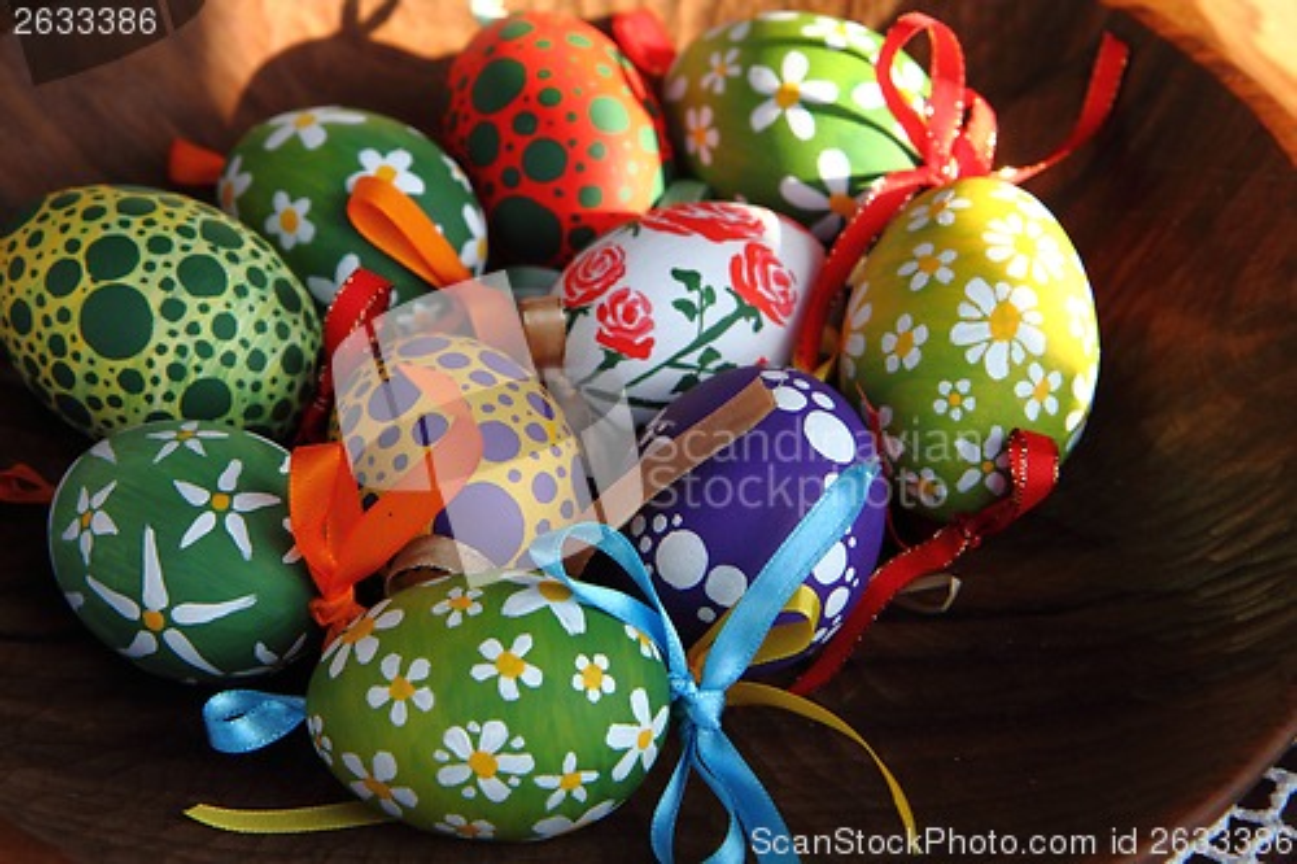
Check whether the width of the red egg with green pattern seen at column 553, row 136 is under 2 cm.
No.
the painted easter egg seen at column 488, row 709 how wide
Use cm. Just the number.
3.8
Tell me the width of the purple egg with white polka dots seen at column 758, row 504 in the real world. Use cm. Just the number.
4.3
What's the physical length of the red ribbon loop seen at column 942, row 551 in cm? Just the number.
6.2
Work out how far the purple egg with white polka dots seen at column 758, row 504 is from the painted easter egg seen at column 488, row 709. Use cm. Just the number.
6.3
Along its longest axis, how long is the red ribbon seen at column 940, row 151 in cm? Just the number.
8.4
